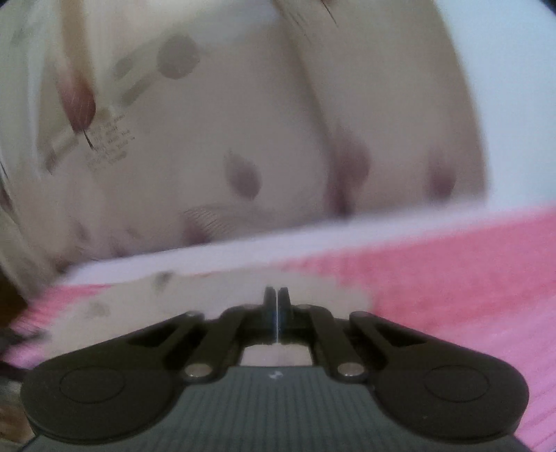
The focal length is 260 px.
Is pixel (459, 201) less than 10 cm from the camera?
no
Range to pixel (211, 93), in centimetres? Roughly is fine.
~34 cm
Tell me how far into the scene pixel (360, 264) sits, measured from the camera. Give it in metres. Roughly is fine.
~0.29 m
